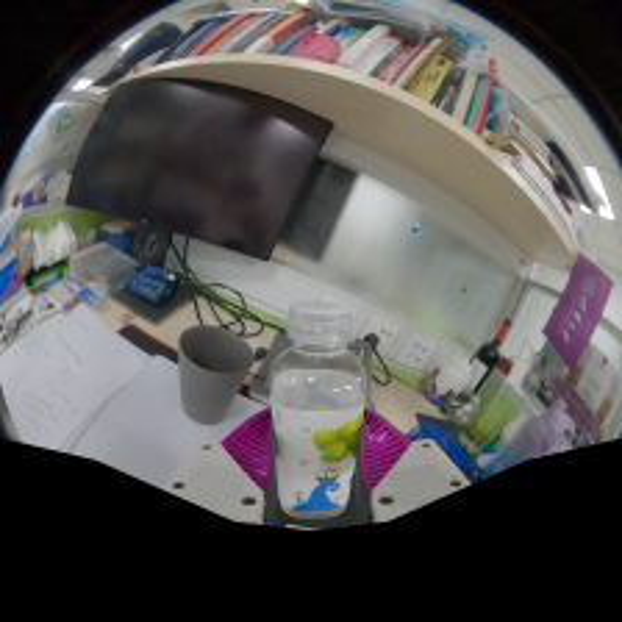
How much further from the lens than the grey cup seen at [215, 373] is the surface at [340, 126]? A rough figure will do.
The surface at [340, 126] is farther by 16 centimeters.
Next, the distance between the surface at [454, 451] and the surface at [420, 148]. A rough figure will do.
I get 57 centimeters.
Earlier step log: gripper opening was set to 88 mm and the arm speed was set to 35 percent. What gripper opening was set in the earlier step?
88 mm
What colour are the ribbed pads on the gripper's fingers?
The ribbed pads are magenta.
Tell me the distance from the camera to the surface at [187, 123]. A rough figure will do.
It's roughly 30 centimeters from the lens.
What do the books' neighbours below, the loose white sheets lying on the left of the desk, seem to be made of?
Paper
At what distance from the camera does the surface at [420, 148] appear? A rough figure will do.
About 31 centimeters from the camera.
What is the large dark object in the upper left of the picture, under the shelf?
It is a monitor screen.
